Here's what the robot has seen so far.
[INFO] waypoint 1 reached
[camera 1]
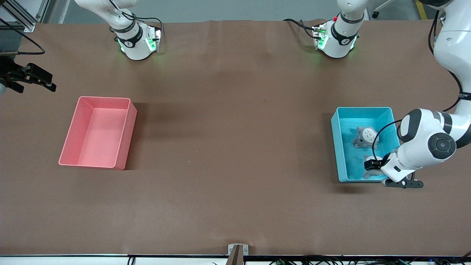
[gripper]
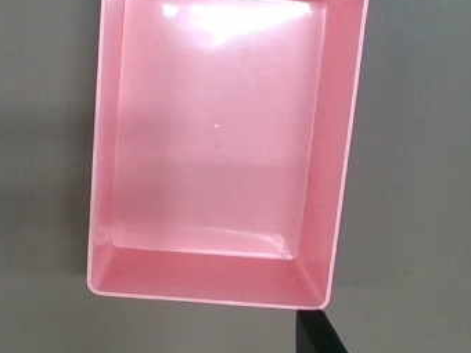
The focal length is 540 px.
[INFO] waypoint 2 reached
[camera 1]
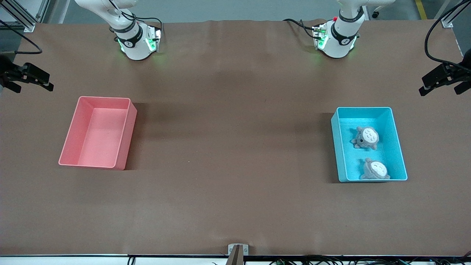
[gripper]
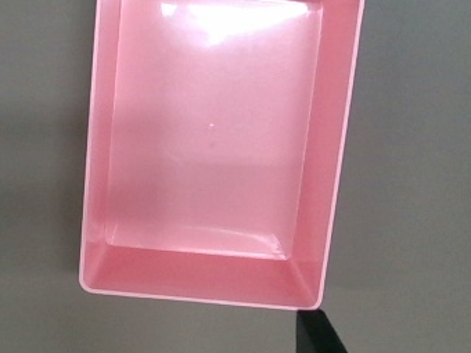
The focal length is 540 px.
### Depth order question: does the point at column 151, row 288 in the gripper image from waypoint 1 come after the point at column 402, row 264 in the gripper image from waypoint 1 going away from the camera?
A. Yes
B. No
B.

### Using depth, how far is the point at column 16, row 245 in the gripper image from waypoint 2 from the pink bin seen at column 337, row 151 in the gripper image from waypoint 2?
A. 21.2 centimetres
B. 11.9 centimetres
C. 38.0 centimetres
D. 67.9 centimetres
C.

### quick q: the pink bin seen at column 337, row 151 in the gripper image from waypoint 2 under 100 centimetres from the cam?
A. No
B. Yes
B.

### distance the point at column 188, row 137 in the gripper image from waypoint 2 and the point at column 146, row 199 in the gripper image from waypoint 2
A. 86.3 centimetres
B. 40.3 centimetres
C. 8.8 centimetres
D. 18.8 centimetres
C.

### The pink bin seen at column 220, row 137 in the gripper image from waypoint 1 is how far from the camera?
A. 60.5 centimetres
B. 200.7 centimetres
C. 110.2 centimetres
A.

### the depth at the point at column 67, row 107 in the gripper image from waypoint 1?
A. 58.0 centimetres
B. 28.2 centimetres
A.

